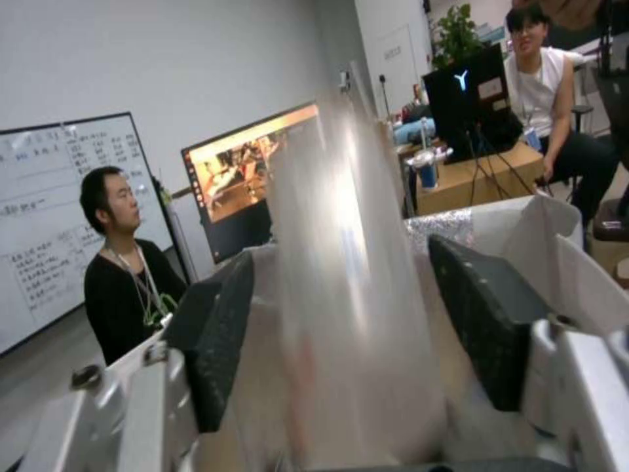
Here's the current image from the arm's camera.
camera proximity the surface at column 446, row 122 vs the surface at column 322, row 289: The surface at column 322, row 289.
measured distance the surface at column 297, row 242 to the surface at column 446, row 122: 1.7 m.
the surface at column 479, row 63 distance from lens: 1.4 m.
distance from camera to the surface at column 297, row 242: 0.1 m.
the surface at column 54, row 56 camera depth: 2.1 m.
